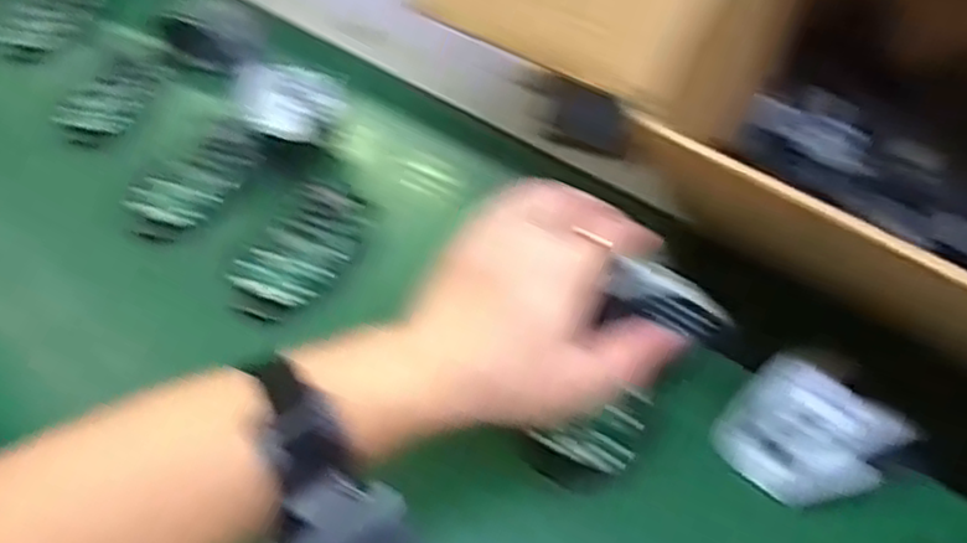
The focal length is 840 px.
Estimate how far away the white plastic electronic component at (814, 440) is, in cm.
43.5
